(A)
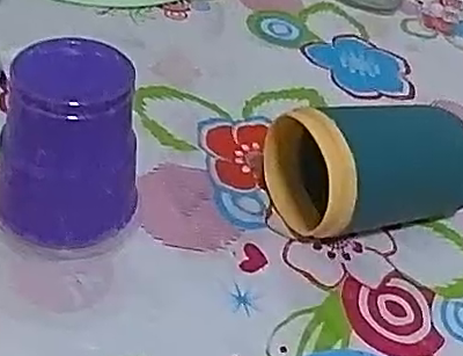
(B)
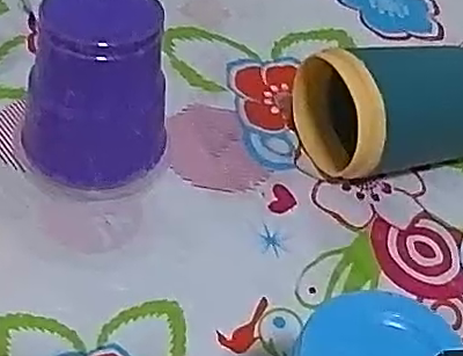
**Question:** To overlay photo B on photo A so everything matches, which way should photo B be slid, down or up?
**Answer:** Down.

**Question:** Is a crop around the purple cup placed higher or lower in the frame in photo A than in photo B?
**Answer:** Lower.

